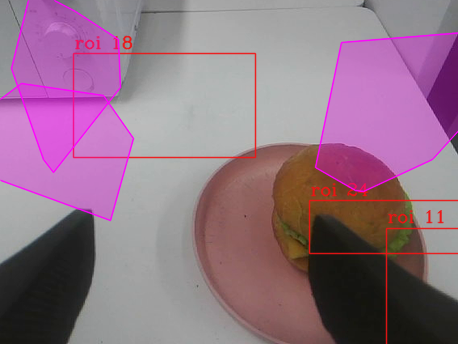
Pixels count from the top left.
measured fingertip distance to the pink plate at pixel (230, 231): 28 cm
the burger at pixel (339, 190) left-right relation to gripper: right
